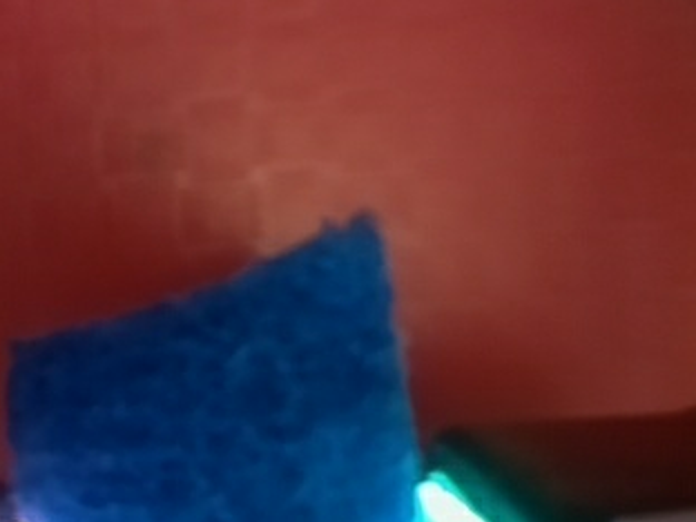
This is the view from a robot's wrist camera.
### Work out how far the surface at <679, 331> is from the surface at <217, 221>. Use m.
0.062 m

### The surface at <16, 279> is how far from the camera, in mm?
83 mm

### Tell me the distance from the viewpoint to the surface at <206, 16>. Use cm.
8.7 cm

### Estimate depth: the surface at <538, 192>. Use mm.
97 mm

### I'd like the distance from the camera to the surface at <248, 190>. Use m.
0.089 m

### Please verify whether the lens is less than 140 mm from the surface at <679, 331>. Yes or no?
yes

